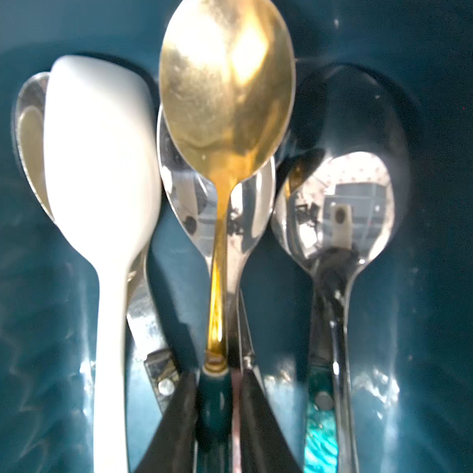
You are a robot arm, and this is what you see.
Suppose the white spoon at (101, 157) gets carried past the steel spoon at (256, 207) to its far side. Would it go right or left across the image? right
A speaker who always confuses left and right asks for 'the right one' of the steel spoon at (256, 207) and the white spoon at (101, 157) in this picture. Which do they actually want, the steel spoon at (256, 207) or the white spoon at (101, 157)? the white spoon
